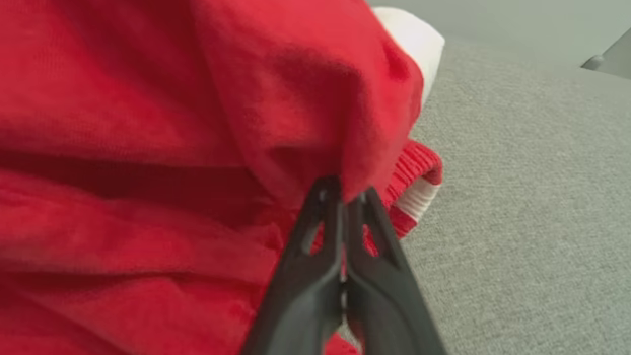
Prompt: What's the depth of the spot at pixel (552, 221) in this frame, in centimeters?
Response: Depth: 26.9 centimeters.

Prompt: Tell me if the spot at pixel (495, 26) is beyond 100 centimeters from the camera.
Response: No.

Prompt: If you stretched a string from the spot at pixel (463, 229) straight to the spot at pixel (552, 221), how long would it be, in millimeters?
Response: They're about 72 millimeters apart.

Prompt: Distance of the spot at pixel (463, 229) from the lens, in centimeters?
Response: Maybe 23.0 centimeters.

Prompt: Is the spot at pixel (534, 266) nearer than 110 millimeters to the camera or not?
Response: No.

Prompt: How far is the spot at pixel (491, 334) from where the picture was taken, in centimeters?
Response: Close to 19.8 centimeters.

